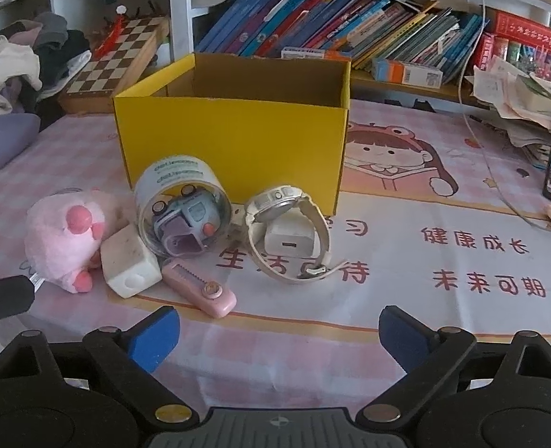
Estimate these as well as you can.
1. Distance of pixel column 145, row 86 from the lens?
approx. 37.0 centimeters
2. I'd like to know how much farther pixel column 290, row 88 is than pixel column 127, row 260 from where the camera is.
approx. 21.5 centimeters
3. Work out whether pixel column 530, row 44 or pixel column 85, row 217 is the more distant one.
pixel column 530, row 44
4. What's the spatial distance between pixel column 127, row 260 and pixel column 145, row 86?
approx. 21.9 centimeters
